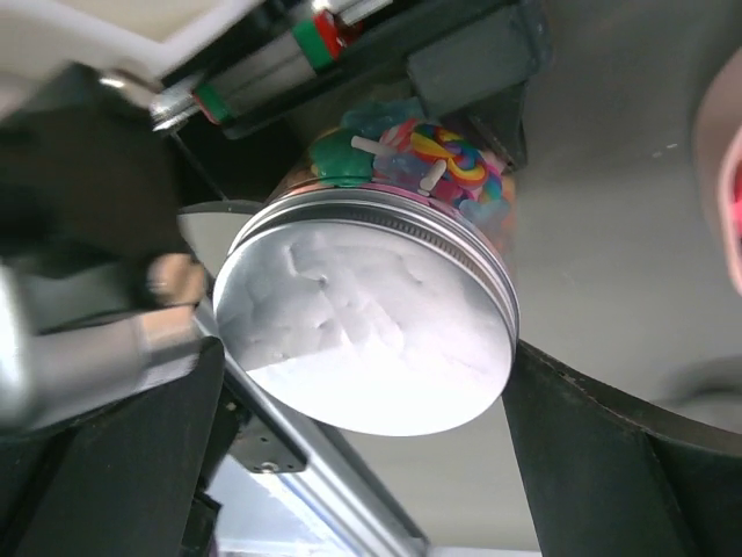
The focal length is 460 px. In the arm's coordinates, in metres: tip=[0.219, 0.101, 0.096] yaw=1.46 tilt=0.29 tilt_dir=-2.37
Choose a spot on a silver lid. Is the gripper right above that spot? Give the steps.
Silver lid: at (366, 308)
Going straight down, the gripper lands at: (359, 344)
Error right in the image ≈ 0.007 m
Error up in the image ≈ 0.031 m
Image right, in the arm's axes = (cos(yaw), sin(yaw)) = (cos(1.46), sin(1.46)) = (0.111, 0.994)
Image up, in the arm's axes = (-sin(yaw), cos(yaw)) = (-0.994, 0.111)
Move = error right × image right + error up × image up = 0.007 × (0.111, 0.994) + 0.031 × (-0.994, 0.111) = (-0.030, 0.010) m
Target = tip + move = (0.219, 0.101) + (-0.030, 0.010) = (0.189, 0.111) m
Length of the move = √((-0.030)² + 0.010²) = 0.032 m
Lined up (within 0.02 m)? 0.032 ≥ 0.02, so no
